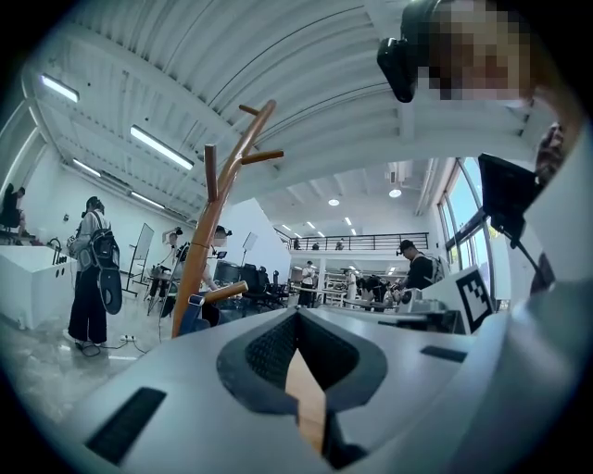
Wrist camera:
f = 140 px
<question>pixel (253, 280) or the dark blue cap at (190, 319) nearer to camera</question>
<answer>dark blue cap at (190, 319)</answer>
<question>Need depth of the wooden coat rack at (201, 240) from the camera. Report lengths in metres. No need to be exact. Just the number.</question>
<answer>0.2</answer>
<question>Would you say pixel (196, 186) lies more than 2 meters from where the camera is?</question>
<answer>Yes</answer>
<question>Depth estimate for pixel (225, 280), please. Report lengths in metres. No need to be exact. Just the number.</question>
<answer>3.1</answer>
